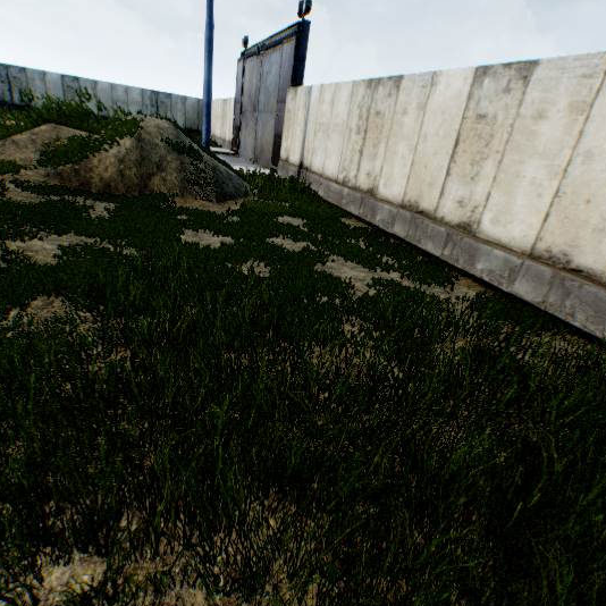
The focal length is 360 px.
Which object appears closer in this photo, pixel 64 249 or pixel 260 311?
pixel 260 311

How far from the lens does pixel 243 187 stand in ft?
38.9

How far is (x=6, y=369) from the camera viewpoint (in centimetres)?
305

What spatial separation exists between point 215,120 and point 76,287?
105 ft

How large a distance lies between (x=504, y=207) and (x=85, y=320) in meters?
6.78

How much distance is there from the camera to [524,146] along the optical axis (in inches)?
240

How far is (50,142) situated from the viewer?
932 centimetres

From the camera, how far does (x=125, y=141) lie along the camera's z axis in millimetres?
9515

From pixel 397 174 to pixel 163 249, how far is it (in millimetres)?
6132

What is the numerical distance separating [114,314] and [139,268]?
112cm

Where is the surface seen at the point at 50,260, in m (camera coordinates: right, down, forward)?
(-3.60, -0.61, 5.20)

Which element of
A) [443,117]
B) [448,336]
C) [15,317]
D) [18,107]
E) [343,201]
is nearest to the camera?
[15,317]

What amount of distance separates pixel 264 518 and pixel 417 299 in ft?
14.7

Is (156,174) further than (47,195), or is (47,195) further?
(156,174)

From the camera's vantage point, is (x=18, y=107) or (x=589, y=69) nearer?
(x=589, y=69)

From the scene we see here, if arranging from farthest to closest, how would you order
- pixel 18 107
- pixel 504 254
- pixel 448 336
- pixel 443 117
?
pixel 18 107 > pixel 443 117 > pixel 504 254 > pixel 448 336

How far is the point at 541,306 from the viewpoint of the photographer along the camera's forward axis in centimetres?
591

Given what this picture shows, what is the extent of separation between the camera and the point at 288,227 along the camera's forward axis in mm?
8777

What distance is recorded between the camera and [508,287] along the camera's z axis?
644cm

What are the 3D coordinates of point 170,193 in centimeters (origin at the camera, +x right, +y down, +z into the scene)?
(-354, -294, 974)

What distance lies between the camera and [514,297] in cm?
635

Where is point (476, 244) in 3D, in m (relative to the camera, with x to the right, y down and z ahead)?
(3.37, -1.14, 7.05)

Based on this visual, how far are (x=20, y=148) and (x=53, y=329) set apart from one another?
313 inches
